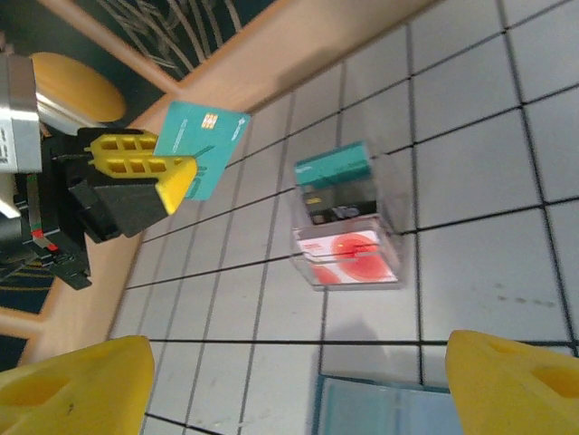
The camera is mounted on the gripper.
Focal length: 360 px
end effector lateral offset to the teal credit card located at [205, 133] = 5.7 cm left.
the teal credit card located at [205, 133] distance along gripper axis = 16.5 cm.
